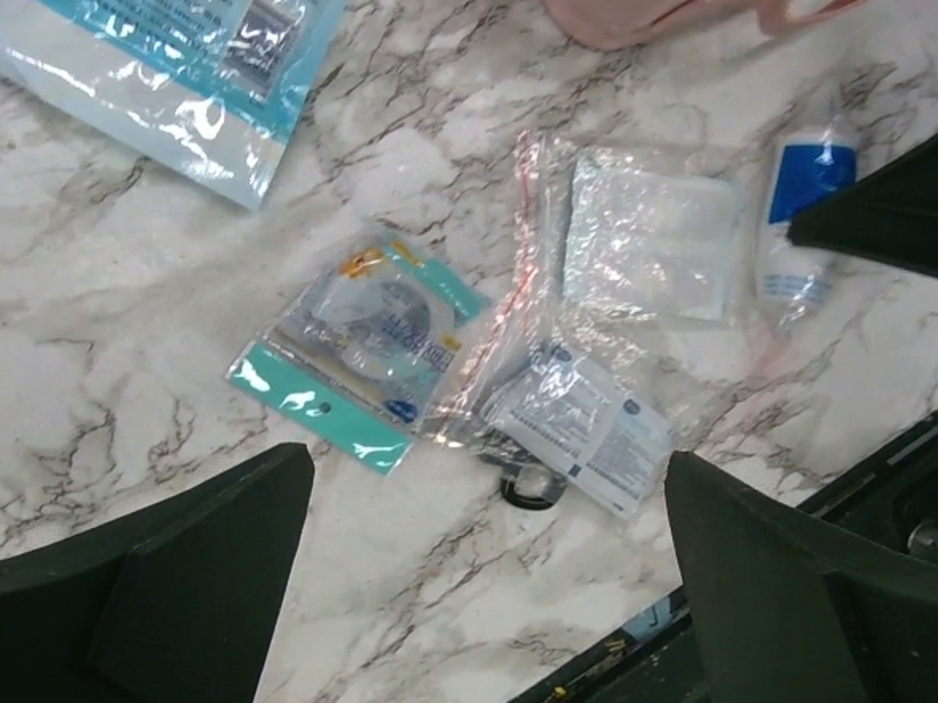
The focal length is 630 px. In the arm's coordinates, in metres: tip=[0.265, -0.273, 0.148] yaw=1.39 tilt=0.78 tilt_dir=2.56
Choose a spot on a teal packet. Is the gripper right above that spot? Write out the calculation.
Teal packet: at (369, 342)
Going straight down, the gripper lands at: (392, 389)
Gap right in the picture ≈ -0.009 m
Gap up in the picture ≈ 0.021 m
Picture right, in the arm's axes = (cos(yaw), sin(yaw)) = (cos(1.39), sin(1.39)) = (0.180, 0.984)
Picture up, in the arm's axes = (-sin(yaw), cos(yaw)) = (-0.984, 0.180)
Move = gap right · picture right + gap up · picture up = -0.009 · (0.180, 0.984) + 0.021 · (-0.984, 0.180) = (-0.022, -0.005) m
New position = tip + move = (0.265, -0.273) + (-0.022, -0.005) = (0.243, -0.278) m
Length of the move = √((-0.022)² + (-0.005)²) = 0.023 m
Lined up (within 0.02 m)? 0.023 ≥ 0.02, so no
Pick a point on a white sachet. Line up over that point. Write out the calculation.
White sachet: at (584, 430)
Going straight down, the gripper lands at: (392, 389)
Gap right in the picture ≈ 0.088 m
Gap up in the picture ≈ -0.025 m
Picture right, in the arm's axes = (cos(yaw), sin(yaw)) = (cos(1.39), sin(1.39)) = (0.180, 0.984)
Picture up, in the arm's axes = (-sin(yaw), cos(yaw)) = (-0.984, 0.180)
Move = gap right · picture right + gap up · picture up = 0.088 · (0.180, 0.984) + (-0.025) · (-0.984, 0.180) = (0.040, 0.082) m
New position = tip + move = (0.265, -0.273) + (0.040, 0.082) = (0.305, -0.191) m
Length of the move = √(0.040² + 0.082²) = 0.091 m
Lined up already (within 0.02 m)? 0.091 ≥ 0.02, so no
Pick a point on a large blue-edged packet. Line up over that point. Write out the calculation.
Large blue-edged packet: at (170, 64)
Going straight down, the gripper lands at: (392, 389)
Gap right in the picture ≈ -0.071 m
Gap up in the picture ≈ 0.118 m
Picture right, in the arm's axes = (cos(yaw), sin(yaw)) = (cos(1.39), sin(1.39)) = (0.180, 0.984)
Picture up, in the arm's axes = (-sin(yaw), cos(yaw)) = (-0.984, 0.180)
Move = gap right · picture right + gap up · picture up = -0.071 · (0.180, 0.984) + 0.118 · (-0.984, 0.180) = (-0.129, -0.049) m
New position = tip + move = (0.265, -0.273) + (-0.129, -0.049) = (0.136, -0.322) m
Length of the move = √((-0.129)² + (-0.049)²) = 0.138 m
Lined up already (within 0.02 m)? 0.138 ≥ 0.02, so no
